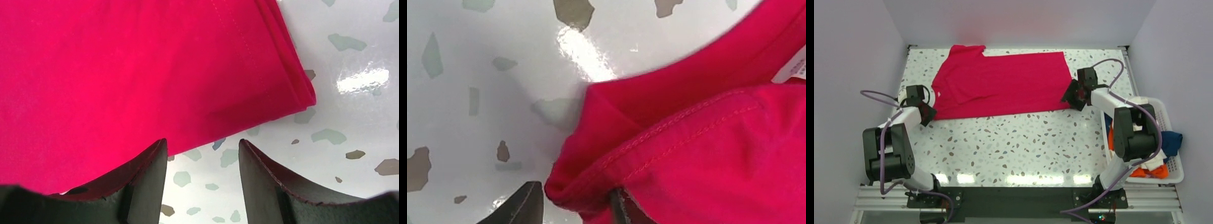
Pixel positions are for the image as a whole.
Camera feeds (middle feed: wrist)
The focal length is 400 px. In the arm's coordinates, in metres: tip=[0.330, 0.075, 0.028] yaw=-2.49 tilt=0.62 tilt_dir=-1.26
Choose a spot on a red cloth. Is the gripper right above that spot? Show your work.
Red cloth: pixel (753, 165)
Where the gripper would land: (571, 184)
Offset right in the picture ≈ 0.083 m
Offset up in the picture ≈ 0.001 m
Picture right, in the arm's axes = (cos(yaw), sin(yaw)) = (cos(-2.49), sin(-2.49)) = (-0.795, -0.606)
Picture up, in the arm's axes = (-sin(yaw), cos(yaw)) = (0.606, -0.795)
Move = offset right × picture right + offset up × picture up = 0.083 × (-0.795, -0.606) + 0.001 × (0.606, -0.795) = (-0.065, -0.051) m
Target = tip + move = (0.330, 0.075) + (-0.065, -0.051) = (0.265, 0.024) m
Distance to move = √((-0.065)² + (-0.051)²) = 0.083 m
Lined up (within 0.02 m)? 0.083 ≥ 0.02, so no
